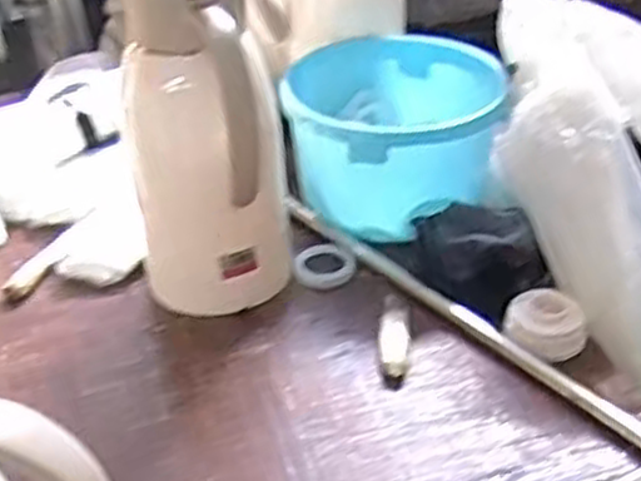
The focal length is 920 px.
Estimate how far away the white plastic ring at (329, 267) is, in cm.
84.6
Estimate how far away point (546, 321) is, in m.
0.732
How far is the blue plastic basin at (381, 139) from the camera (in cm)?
91.1
